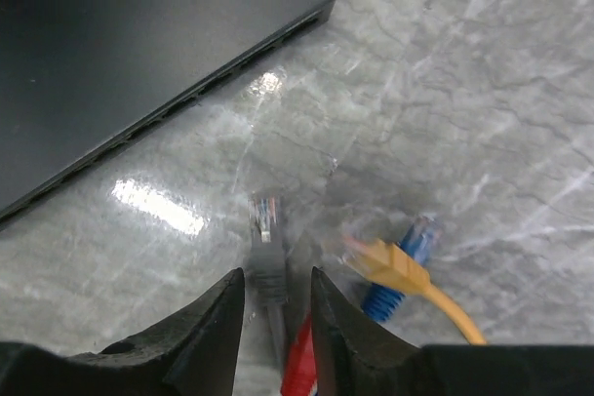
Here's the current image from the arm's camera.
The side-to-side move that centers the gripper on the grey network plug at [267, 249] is 3 mm left.
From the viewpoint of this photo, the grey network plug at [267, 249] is 148 mm away.
